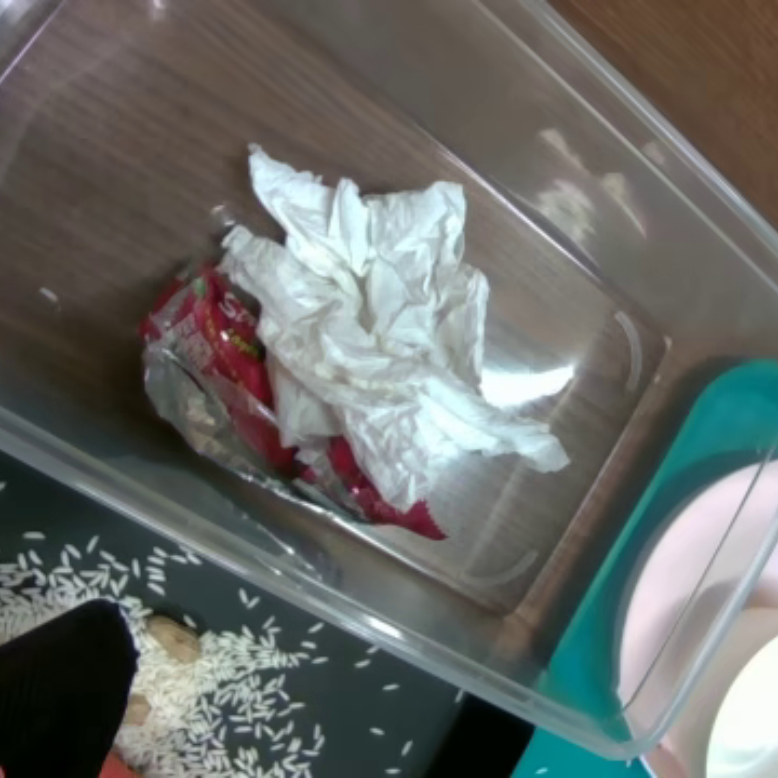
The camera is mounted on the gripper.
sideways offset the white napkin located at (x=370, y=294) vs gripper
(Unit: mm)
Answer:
Left 36 mm
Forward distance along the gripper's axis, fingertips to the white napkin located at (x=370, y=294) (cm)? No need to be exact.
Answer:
19 cm
